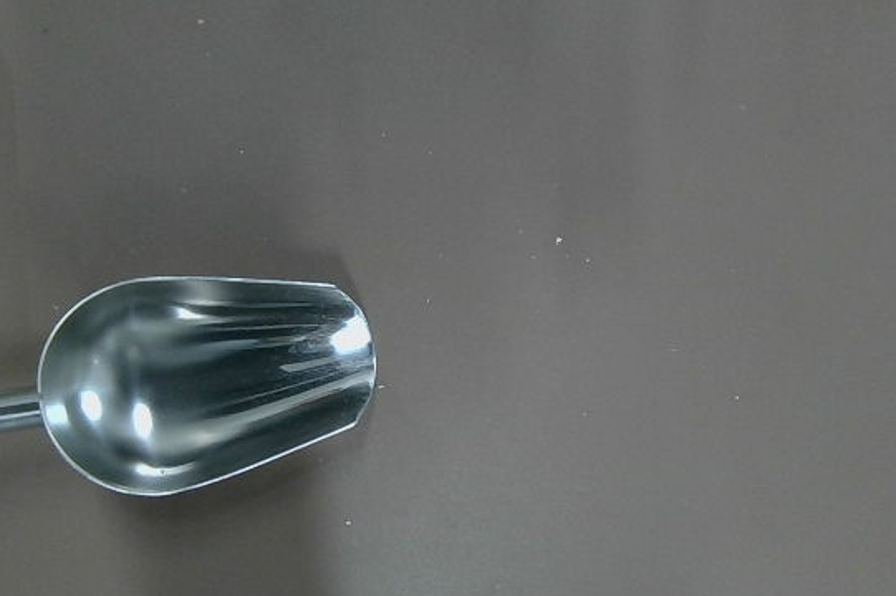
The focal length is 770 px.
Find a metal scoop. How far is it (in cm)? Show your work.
Position in the image: (179, 383)
Endpoints: (146, 278), (146, 494)
Apparent size = 494 - 278 = 216 px
Actual size ≈ 9.7 cm
Distance = focal length * actual size / apparent size = 770 * 9.7 / 216 = 34.6 cm
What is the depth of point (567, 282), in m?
0.377
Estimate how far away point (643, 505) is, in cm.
38.7
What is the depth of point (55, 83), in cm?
36.5
